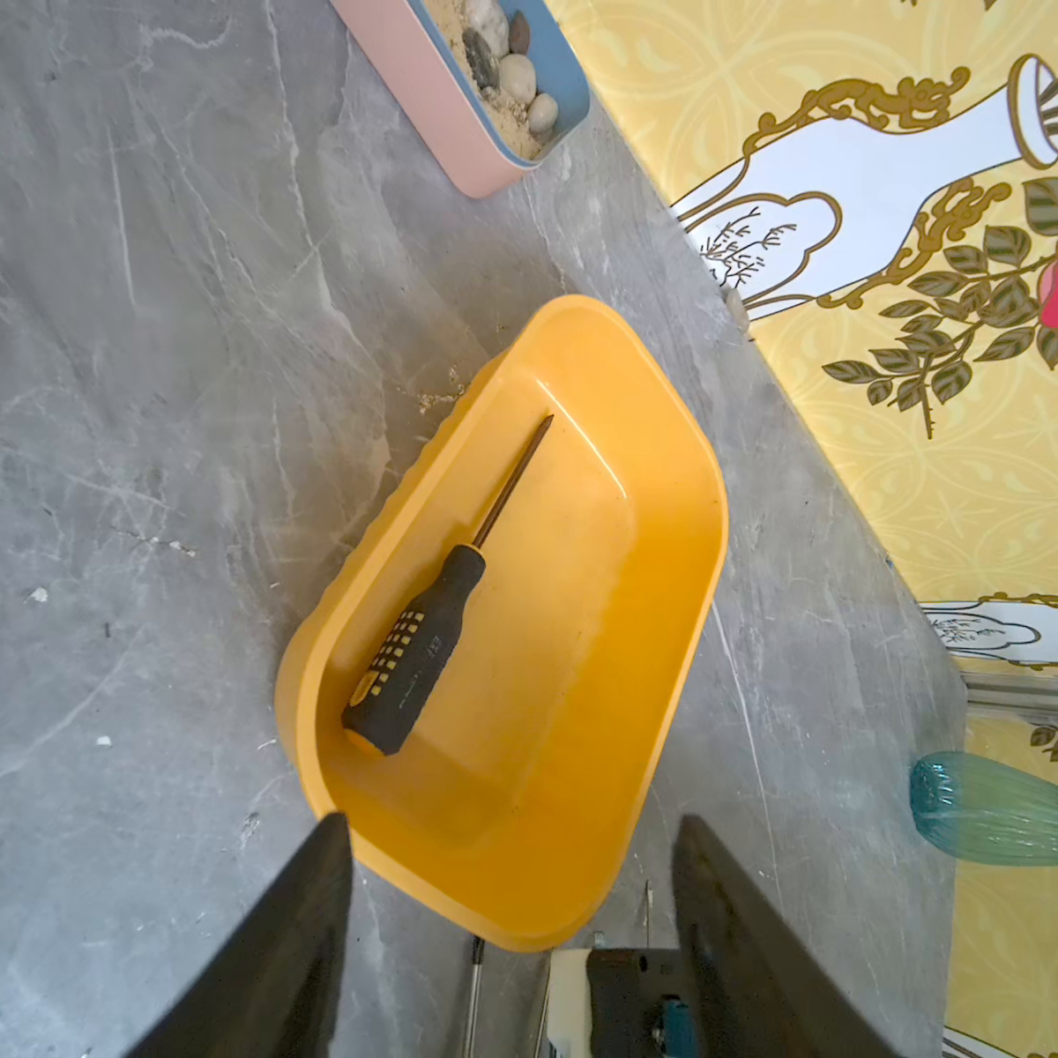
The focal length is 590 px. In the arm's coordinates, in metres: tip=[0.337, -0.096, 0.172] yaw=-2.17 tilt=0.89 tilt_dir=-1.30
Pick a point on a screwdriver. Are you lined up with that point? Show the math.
Screwdriver: at (396, 685)
Going straight down, the gripper lands at: (231, 717)
Error right in the picture ≈ 0.054 m
Error up in the picture ≈ 0.009 m
Picture right, in the arm's axes = (cos(yaw), sin(yaw)) = (cos(-2.17), sin(-2.17)) = (-0.564, -0.826)
Picture up, in the arm's axes = (-sin(yaw), cos(yaw)) = (0.826, -0.564)
Move = error right × picture right + error up × picture up = 0.054 × (-0.564, -0.826) + 0.009 × (0.826, -0.564) = (-0.023, -0.050) m
Target = tip + move = (0.337, -0.096) + (-0.023, -0.050) = (0.314, -0.146) m
Length of the move = √((-0.023)² + (-0.050)²) = 0.055 m
Lined up (within 0.02 m)? 0.055 ≥ 0.02, so no
